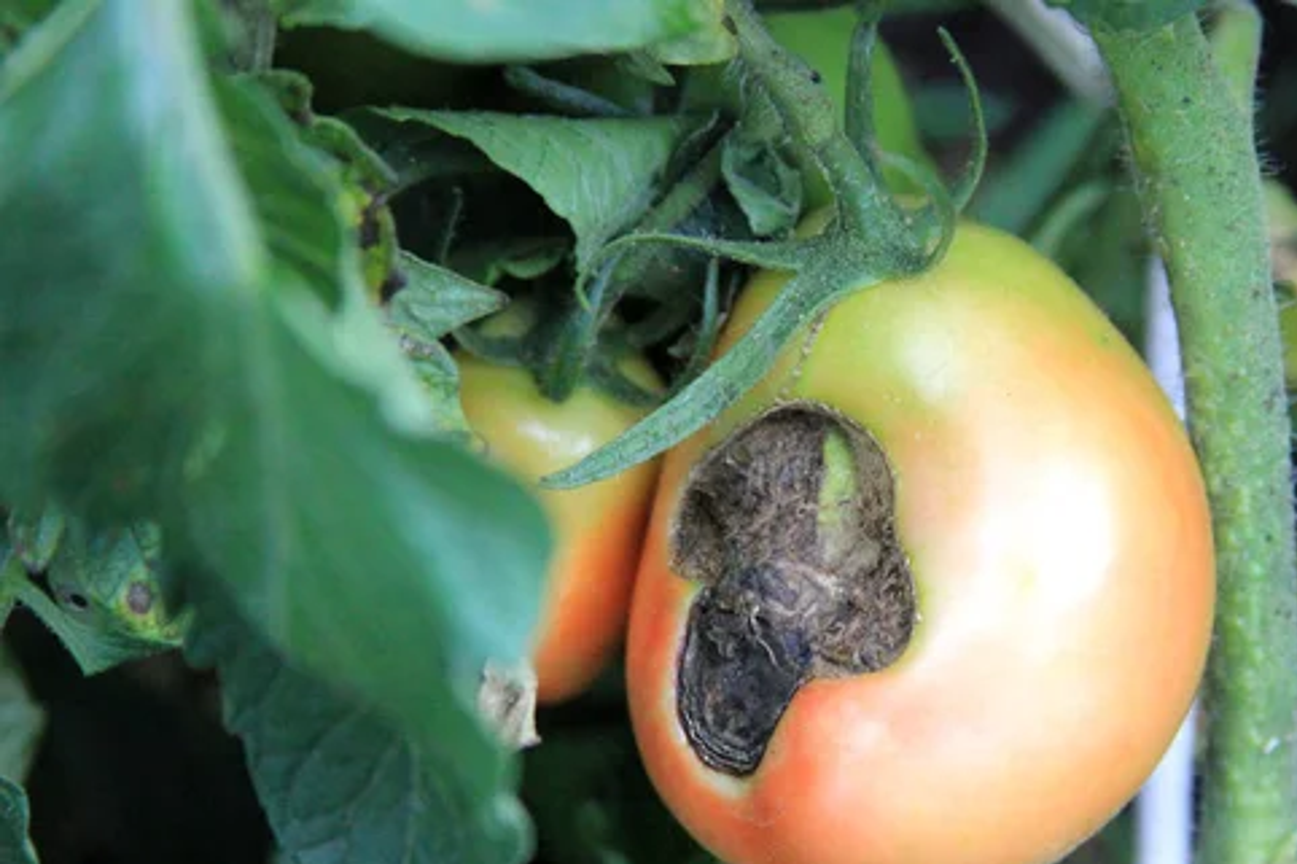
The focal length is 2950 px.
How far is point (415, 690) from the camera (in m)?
0.25
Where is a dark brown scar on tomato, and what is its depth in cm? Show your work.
Location: (784, 577)
Edges: (730, 773), (830, 410)
Span in pixels = sqrt((830 - 730)**2 + (773 - 410)**2) = 377 px
True span ~ 4.1 cm
Distance from the camera = focal length * true span / span in pixels = 2950 * 4.1 / 377 = 32.1 cm
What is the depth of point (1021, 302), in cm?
32.1
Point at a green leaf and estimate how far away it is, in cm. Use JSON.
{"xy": [369, 841], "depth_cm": 31.8}
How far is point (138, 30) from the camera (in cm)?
24.6
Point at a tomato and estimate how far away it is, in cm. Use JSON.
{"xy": [924, 590], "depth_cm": 30.9}
